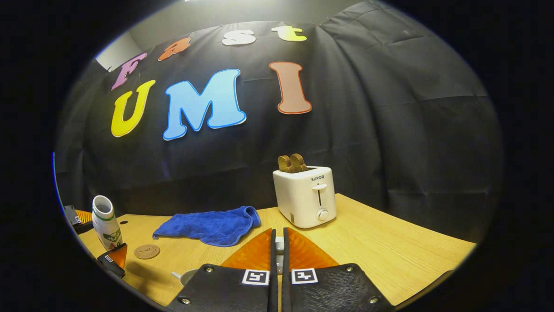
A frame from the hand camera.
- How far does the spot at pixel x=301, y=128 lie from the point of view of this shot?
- 640mm.
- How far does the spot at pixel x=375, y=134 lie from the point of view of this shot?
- 510mm.
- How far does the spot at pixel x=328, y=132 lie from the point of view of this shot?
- 667mm.
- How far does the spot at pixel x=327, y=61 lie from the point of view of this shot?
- 674mm.
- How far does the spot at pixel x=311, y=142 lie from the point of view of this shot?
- 646mm.
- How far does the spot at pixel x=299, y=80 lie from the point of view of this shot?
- 665mm.
